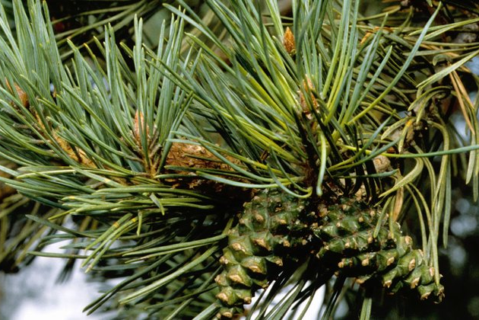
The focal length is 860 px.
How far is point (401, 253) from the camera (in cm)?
25.6
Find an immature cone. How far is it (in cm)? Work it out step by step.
Location: (374, 250)
Opposite edges: (320, 210), (442, 292)
Size in pixels = √((442 - 320)² + (292 - 210)²) = 147 px
True size ≈ 4.3 cm
Depth = focal length × true size / size in pixels = 860 × 4.3 / 147 = 25.2 cm
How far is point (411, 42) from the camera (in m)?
0.298
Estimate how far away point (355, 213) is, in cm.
25.3
